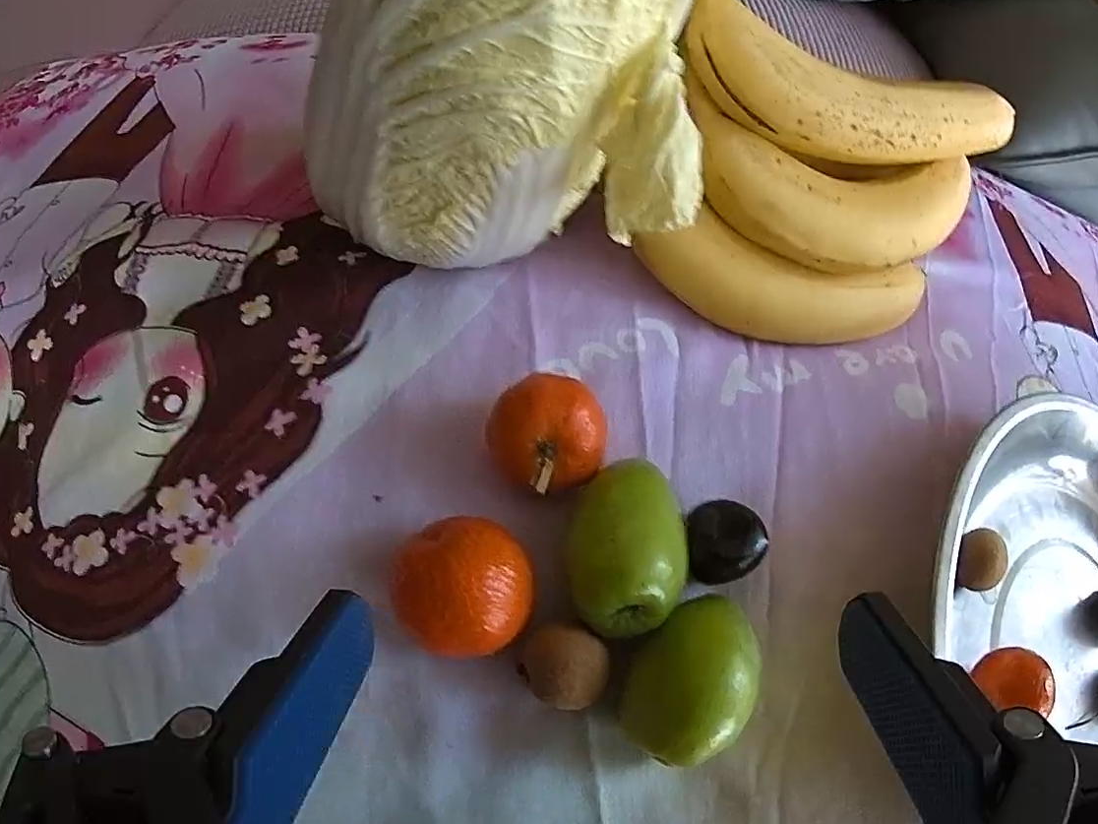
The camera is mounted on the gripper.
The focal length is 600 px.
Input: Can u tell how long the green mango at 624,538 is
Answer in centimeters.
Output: 5.0 cm
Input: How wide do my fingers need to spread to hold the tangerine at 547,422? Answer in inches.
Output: 1.4 in
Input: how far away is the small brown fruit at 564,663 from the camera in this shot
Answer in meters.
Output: 0.155 m
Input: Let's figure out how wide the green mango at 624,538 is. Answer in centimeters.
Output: 3.3 cm
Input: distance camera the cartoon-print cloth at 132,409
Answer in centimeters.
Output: 17.6 cm
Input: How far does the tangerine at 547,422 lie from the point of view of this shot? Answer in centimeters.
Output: 17.5 cm
